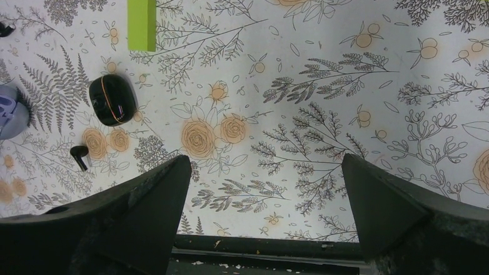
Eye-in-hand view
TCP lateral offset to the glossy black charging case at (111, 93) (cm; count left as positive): +16
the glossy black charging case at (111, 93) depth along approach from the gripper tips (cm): 12
